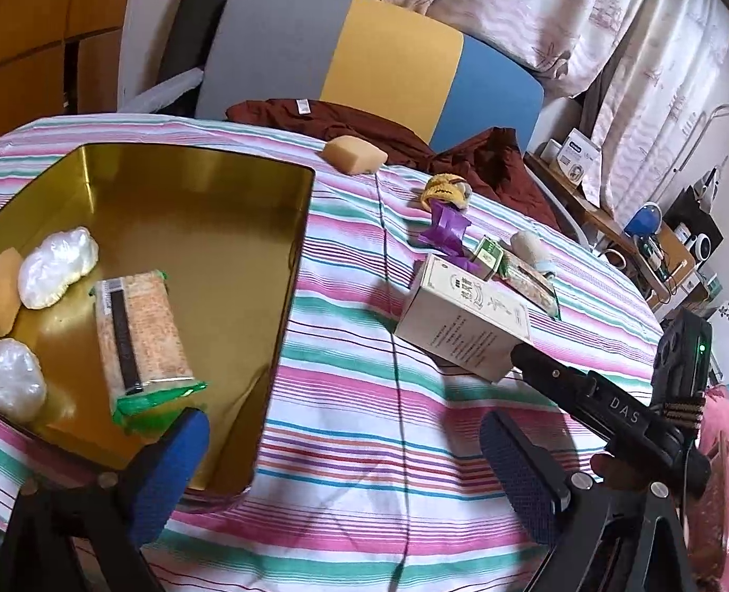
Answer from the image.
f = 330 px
what's the real distance the spot at pixel column 315, row 246 to the spot at pixel column 537, row 166
Answer in mm. Leave out the unit.
1346
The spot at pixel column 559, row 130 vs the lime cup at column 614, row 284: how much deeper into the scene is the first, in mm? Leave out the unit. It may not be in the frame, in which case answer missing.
missing
Find a cracker pack and give the pixel. It may not be in the frame, in which case answer missing.
column 142, row 337
